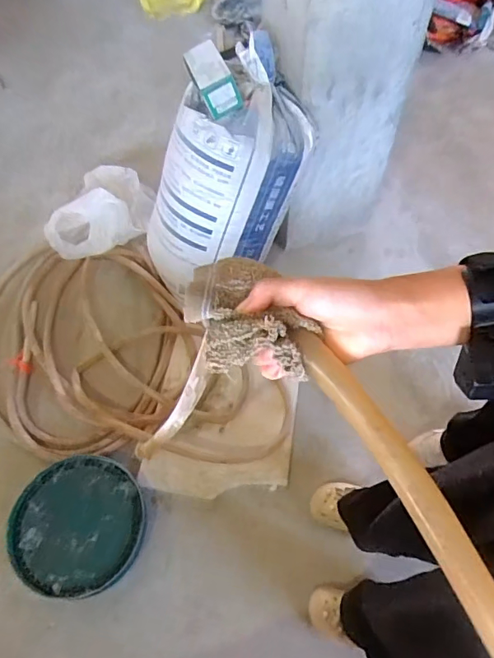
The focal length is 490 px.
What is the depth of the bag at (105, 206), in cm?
155.7
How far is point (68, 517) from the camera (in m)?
1.08
